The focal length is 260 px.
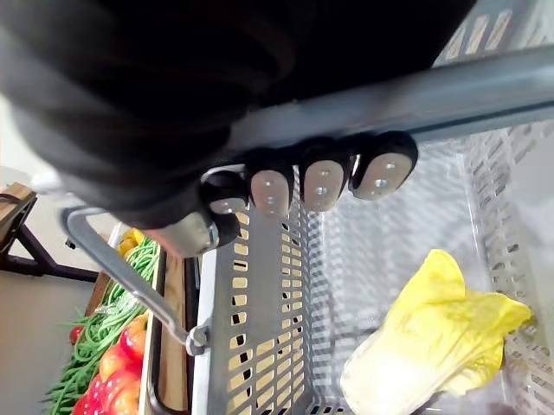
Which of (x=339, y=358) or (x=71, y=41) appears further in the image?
(x=339, y=358)

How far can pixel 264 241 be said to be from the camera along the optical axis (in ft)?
0.825

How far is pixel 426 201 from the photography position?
29.6 centimetres

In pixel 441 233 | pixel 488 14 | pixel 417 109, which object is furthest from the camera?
pixel 441 233

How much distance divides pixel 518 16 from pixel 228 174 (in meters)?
0.249

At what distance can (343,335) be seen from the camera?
11.78 inches

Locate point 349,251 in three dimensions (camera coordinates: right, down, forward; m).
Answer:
(0.098, 0.042, 0.327)

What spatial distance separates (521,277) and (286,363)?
8.24 inches

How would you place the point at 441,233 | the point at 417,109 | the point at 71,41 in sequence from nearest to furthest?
the point at 71,41
the point at 417,109
the point at 441,233

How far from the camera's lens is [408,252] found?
30.4 centimetres

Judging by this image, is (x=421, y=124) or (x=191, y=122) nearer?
(x=191, y=122)

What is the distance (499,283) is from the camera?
0.229 meters

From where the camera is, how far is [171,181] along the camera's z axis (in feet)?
0.202

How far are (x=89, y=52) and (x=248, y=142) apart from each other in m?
0.045

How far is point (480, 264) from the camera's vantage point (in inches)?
10.25

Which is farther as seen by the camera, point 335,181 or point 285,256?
point 285,256

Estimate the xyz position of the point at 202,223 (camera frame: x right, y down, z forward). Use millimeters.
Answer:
(-21, 2, 82)

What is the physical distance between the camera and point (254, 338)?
0.210 metres

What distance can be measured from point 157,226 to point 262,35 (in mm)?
53

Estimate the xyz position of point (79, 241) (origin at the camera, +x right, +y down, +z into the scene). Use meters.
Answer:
(-0.087, 0.011, 0.119)

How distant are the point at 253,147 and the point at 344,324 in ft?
0.920

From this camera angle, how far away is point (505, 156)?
210 mm

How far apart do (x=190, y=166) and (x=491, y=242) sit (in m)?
0.291
